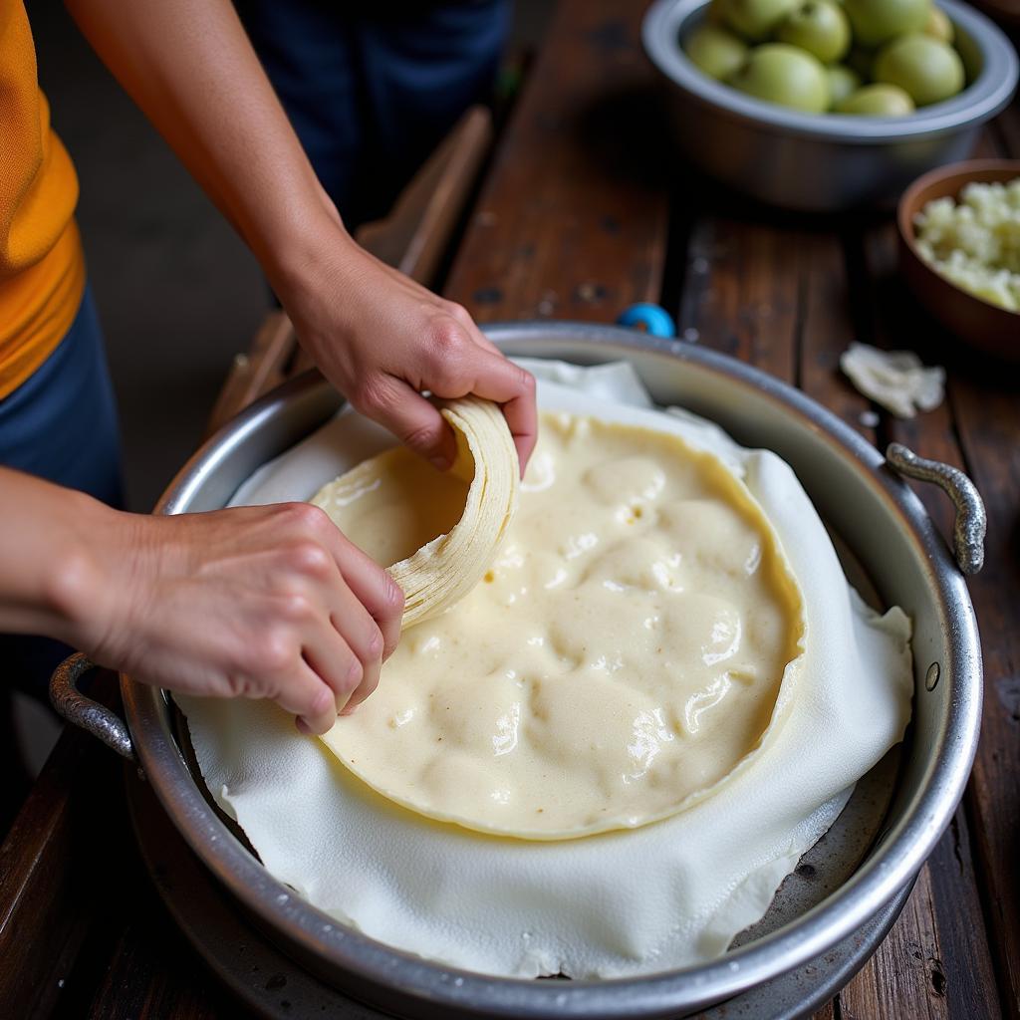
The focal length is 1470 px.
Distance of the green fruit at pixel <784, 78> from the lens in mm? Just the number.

986

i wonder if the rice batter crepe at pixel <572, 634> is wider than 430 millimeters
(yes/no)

no

